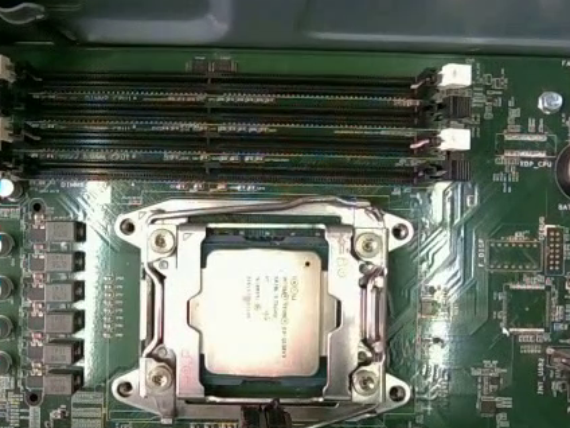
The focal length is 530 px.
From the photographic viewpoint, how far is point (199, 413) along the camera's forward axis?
0.582 feet

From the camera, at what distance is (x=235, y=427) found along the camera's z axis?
17.8 centimetres

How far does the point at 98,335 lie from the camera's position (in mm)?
177

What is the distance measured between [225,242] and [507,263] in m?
0.099

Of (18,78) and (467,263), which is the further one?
(467,263)

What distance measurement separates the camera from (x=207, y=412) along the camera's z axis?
178 millimetres

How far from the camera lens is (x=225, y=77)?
183mm

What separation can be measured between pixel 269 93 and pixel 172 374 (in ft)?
0.332

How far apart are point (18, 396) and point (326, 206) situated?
12.5cm

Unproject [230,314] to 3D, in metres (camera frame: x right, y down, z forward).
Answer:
(-0.018, 0.033, 0.175)

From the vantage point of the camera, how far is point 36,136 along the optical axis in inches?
6.86

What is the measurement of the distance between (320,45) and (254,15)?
1.19 inches

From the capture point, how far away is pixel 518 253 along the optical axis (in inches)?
7.61

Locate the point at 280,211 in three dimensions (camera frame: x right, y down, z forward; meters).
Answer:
(-0.002, -0.001, 0.184)

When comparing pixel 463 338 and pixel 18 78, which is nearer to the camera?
pixel 18 78

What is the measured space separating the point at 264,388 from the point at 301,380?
0.013m

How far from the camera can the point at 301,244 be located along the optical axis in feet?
0.591

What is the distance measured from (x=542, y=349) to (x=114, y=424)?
15.2 centimetres

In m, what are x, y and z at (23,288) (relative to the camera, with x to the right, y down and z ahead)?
(-0.091, 0.026, 0.176)

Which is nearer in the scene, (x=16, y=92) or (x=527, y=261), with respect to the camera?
(x=16, y=92)

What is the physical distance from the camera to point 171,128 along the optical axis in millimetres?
183
